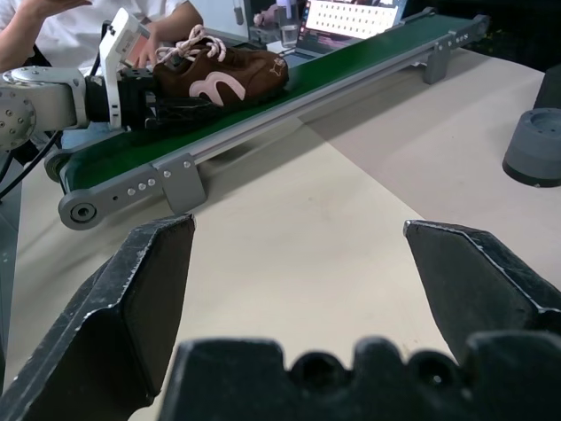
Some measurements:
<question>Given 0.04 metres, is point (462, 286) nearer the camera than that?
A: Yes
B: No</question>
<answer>B</answer>
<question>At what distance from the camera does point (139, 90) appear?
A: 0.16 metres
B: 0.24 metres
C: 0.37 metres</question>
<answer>C</answer>
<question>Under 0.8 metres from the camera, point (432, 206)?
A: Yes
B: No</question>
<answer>A</answer>
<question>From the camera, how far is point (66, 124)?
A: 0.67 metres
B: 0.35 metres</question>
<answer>B</answer>
